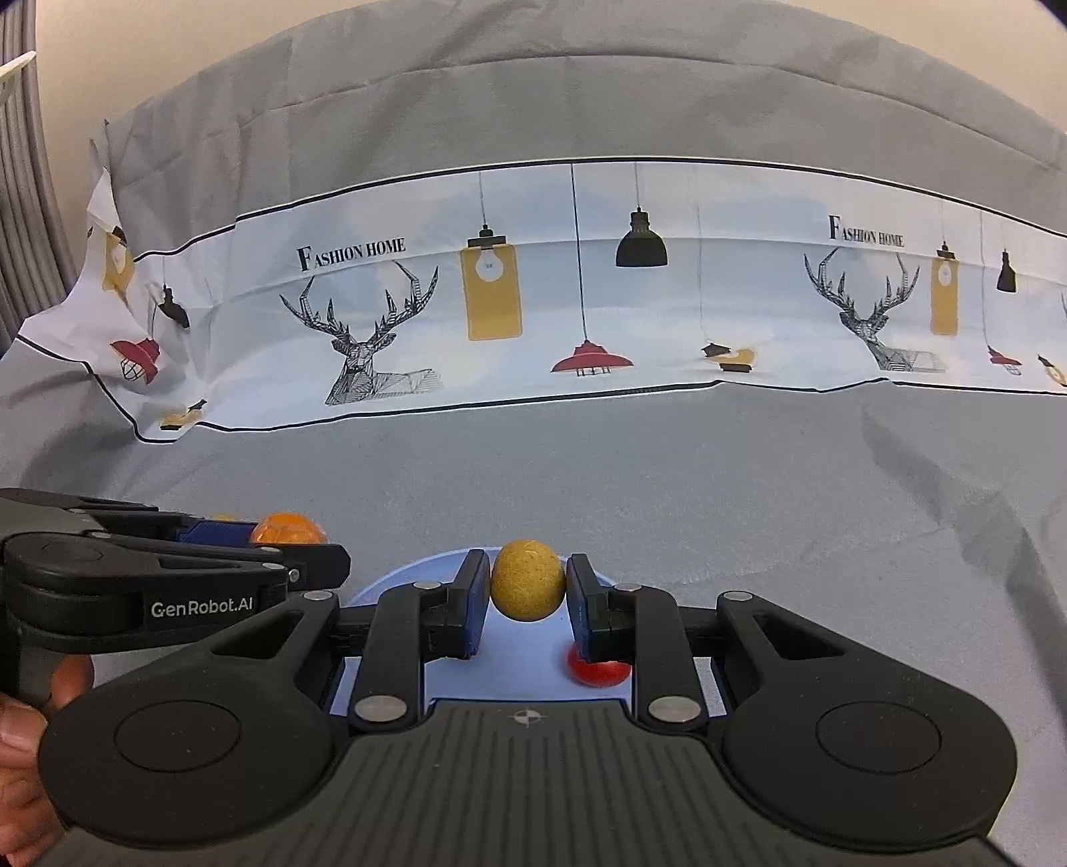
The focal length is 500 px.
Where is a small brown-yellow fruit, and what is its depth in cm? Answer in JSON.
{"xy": [527, 585], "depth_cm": 13.1}
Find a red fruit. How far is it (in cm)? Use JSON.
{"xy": [598, 675], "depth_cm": 23.9}
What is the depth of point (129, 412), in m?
0.428
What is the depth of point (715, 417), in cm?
41.6
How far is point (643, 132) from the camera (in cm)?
45.0
